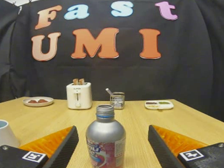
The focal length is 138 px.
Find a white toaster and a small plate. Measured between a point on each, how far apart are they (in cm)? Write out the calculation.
White toaster: at (78, 96), depth ≈ 72.5 cm
Small plate: at (38, 101), depth ≈ 79.7 cm
Difference in the image plane ≈ 30.2 cm
Depth difference = 79.7 − 72.5 = 7.2 cm
Total distance = √(difference in the image plane² + depth difference²) = √(30.2² + 7.2²) = 31.0 cm
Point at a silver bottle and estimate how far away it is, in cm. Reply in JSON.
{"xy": [105, 139], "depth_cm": 20.3}
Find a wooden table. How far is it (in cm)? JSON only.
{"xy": [207, 125], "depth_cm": 38.4}
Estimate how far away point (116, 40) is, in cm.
96.8
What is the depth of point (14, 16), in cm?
108.9
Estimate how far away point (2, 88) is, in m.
0.994
